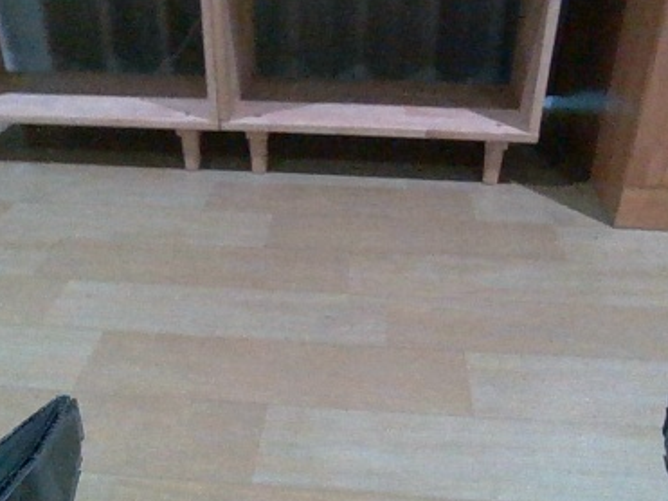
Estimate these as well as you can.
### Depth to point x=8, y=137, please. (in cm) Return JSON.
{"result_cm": 150.7}

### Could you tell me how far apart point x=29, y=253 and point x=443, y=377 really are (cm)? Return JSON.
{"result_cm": 67.0}

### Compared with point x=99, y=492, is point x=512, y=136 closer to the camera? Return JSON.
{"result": false}

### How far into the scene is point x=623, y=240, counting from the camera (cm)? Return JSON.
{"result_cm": 118.2}

